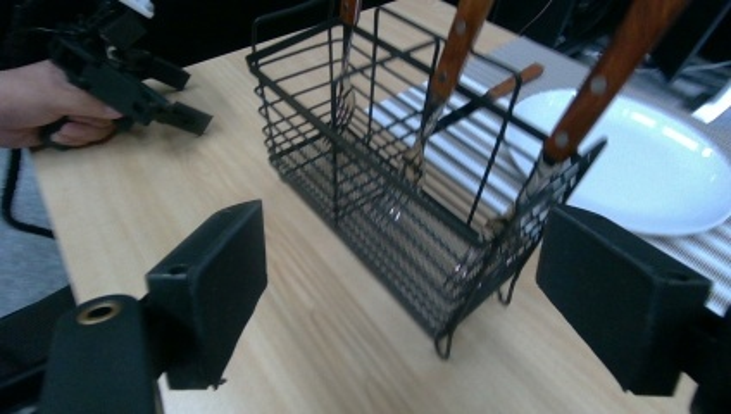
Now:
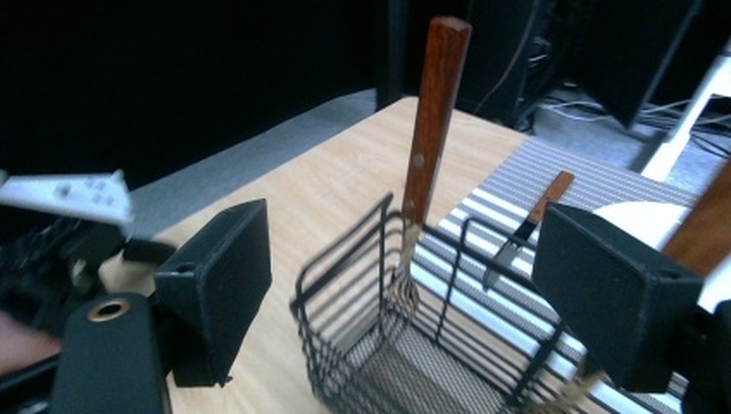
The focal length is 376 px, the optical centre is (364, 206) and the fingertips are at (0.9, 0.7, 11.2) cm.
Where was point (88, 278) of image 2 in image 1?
[119, 58]
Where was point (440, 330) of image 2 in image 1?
[369, 143]
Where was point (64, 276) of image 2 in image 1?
[101, 50]
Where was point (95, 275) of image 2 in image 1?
[123, 58]
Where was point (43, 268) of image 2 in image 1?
[88, 40]
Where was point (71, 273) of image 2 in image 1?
[106, 49]
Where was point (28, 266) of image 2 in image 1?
[77, 35]
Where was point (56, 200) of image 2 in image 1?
out of view
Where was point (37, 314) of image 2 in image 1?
[83, 70]
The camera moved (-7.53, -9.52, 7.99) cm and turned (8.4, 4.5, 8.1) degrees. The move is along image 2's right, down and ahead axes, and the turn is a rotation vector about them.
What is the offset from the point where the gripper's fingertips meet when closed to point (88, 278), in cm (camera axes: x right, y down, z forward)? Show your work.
Same point in image 1: (119, 58)
Lens distortion: small
With the camera's turn undone = (119, 58) rotated by (-8.4, -4.5, -8.1) degrees = (70, 150)
Shift in y = 150 - 278 = -128 px
Pixels from centre = 150 - 206 = -56 px
Depth = (focal length * move down - pixels from centre * move ahead) / shift = (376 * (-9.52) - (-56) * 7.99) / (-128) = (-3579.52 - (-447.44)) / (-128) = -3132.08 / (-128) = 24.5 cm
Right of the camera ≈ -18.2 cm
Down from the camera ≈ 4.7 cm
Offset = (right, down, depth) - fingertips = (-18.2, 4.7, 24.5) - (0.9, 0.7, 11.2) = (-19.1, 4.0, 13.3) cm
Would the fingertips close on that exact spot? no
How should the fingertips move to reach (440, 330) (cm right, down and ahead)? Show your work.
Same point in image 1: (369, 143)
Lens distortion: small
With the camera's turn undone = (369, 143) rotated by (-8.4, -4.5, -8.1) degrees = (335, 200)
Shift in y = 200 - 330 = -130 px
Pixels from centre = 200 - 206 = -6 px
Depth = (focal length * move down - pixels from centre * move ahead) / shift = (376 * (-9.52) - (-6) * 7.99) / (-130) = (-3579.52 - (-47.94)) / (-130) = -3531.58 / (-130) = 27.2 cm
Right of the camera = (x - centre x) * depth / focal length = (440 - 364) * 27.2 / 376 = 5.5 cm
Down from the camera = (y - centre y) * depth / focal length = (330 - 206) * 27.2 / 376 = 9.0 cm
Offset = (right, down, depth) - fingertips = (5.5, 9.0, 27.2) - (0.9, 0.7, 11.2) = (4.6, 8.3, 16.0) cm
Would the fingertips close on that exact spot? no
